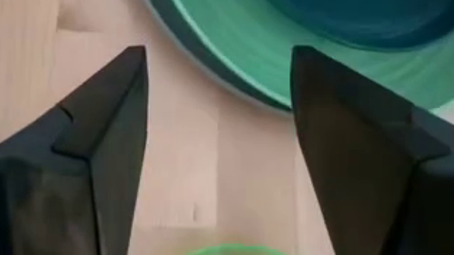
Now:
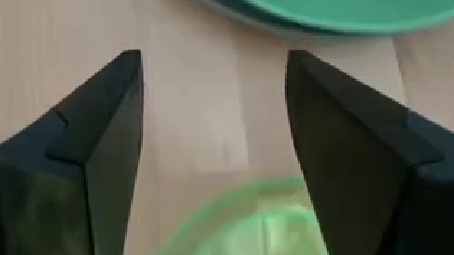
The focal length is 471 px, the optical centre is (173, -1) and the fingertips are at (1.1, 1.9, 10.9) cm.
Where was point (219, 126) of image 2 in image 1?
[194, 189]
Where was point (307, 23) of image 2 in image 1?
[282, 102]
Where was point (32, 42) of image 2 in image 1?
[33, 77]
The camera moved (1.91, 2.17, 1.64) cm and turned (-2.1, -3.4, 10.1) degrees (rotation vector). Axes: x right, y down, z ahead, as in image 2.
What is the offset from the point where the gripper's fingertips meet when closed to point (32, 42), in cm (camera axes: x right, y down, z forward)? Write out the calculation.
Match in image 1: (33, 77)
Lens distortion: small
With the camera's turn undone = (33, 77) rotated by (2.1, 3.4, -10.1) degrees = (77, 79)
Parallax in x = 77 - 32 = 45 px
Pixels from centre = 77 - 173 = -96 px
Depth = (focal length * move right - pixels from centre * move ahead) / parallax = (471 * 1.91 - (-96) * 1.64) / 45 = (899.61 - (-157.44)) / 45 = 1057.05 / 45 = 23.5 cm
Right of the camera = (x - centre x) * depth / focal length = (32 - 173) * 23.5 / 471 = -7.0 cm
Down from the camera = (y - centre y) * depth / focal length = (42 - (-1)) * 23.5 / 471 = 2.1 cm
From the fingertips = (right, down, depth) - fingertips = (-7.0, 2.1, 23.5) - (1.1, 1.9, 10.9) = (-8.1, 0.2, 12.6) cm
Between the fingers? no
